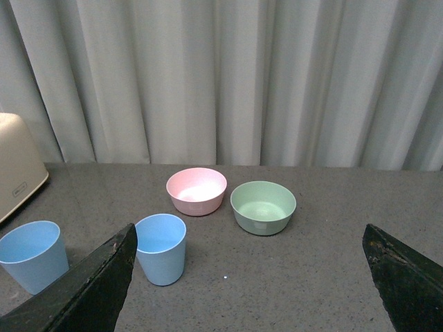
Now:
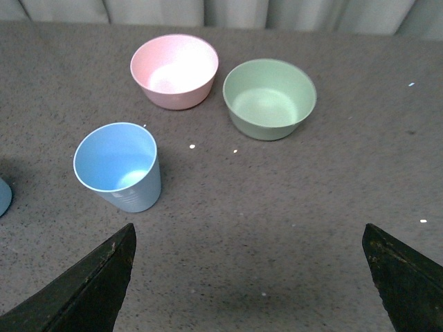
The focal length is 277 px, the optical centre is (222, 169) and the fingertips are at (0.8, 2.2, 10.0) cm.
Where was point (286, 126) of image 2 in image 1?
[276, 221]
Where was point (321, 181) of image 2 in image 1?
[308, 263]
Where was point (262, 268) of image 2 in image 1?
[265, 330]
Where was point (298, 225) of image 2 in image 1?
[293, 296]
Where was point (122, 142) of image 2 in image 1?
[160, 229]
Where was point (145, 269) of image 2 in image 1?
[168, 330]
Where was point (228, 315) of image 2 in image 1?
out of view
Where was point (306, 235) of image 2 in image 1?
[300, 304]
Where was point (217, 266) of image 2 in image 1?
[228, 328]
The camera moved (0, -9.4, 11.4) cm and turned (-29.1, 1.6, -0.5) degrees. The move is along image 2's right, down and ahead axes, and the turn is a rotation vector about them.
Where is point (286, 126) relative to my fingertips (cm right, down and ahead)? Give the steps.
Match in image 1: (276, 221)
Lens distortion: small
With the camera's turn undone = (276, 221) rotated by (29.1, -1.6, 0.5) degrees = (270, 77)
Shift in y = 77 − 126 = -49 px
Pixels from centre = 77 − 169 = -92 px
Depth = (focal length × move down − pixels from centre × move ahead) ÷ shift = (277 × (-9.4) − (-92) × 11.4) ÷ (-49) = (-2603.8 − (-1048.8)) ÷ (-49) = -1555 ÷ (-49) = 31.7 cm
Right of the camera = (x − centre x) × depth ÷ focal length = (286 − 222) × 31.7 ÷ 277 = 7.3 cm
Down from the camera = (y − centre y) × depth ÷ focal length = (126 − 169) × 31.7 ÷ 277 = -4.9 cm
Offset = (right, down, depth) − fingertips = (7.3, -4.9, 31.7) − (0.8, 2.2, 10.0) = (6.5, -7.1, 21.7) cm
Between the fingers? no
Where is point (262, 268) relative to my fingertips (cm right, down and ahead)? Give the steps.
Match in image 1: (265, 330)
Lens distortion: small
With the camera's turn undone = (265, 330) rotated by (29.1, -1.6, 0.5) degrees = (251, 174)
Shift in y = 174 − 268 = -94 px
Pixels from centre = 174 − 169 = 5 px
Depth = (focal length × move down − pixels from centre × move ahead) ÷ shift = (277 × (-9.4) − 5 × 11.4) ÷ (-94) = (-2603.8 − 57) ÷ (-94) = -2660.8 ÷ (-94) = 28.3 cm
Right of the camera = (x − centre x) × depth ÷ focal length = (262 − 222) × 28.3 ÷ 277 = 4.1 cm
Down from the camera = (y − centre y) × depth ÷ focal length = (268 − 169) × 28.3 ÷ 277 = 10.1 cm
Offset = (right, down, depth) − fingertips = (4.1, 10.1, 28.3) − (0.8, 2.2, 10.0) = (3.3, 7.9, 18.3) cm
Between the fingers? no
